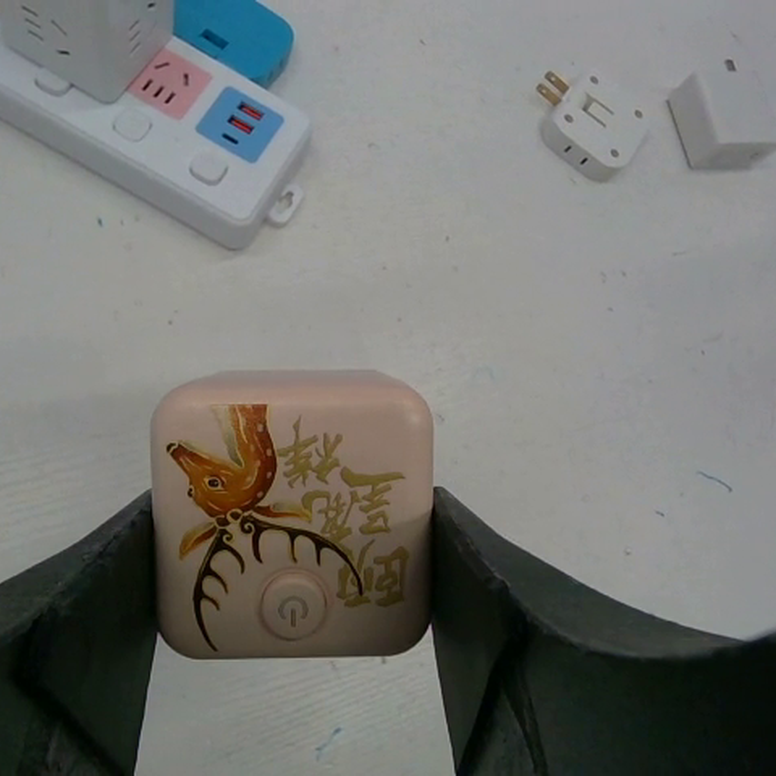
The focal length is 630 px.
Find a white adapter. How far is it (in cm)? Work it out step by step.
Pixel: (595, 128)
Endpoints: (539, 86), (633, 155)
Apparent span = sqrt((633 - 539)^2 + (155 - 86)^2) = 117 px
True span ≈ 7.3 cm
Distance = focal length * true span / apparent span = 630 * 7.3 / 117 = 39.3 cm
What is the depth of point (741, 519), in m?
0.357
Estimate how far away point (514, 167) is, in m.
0.385
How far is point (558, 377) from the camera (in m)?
0.353
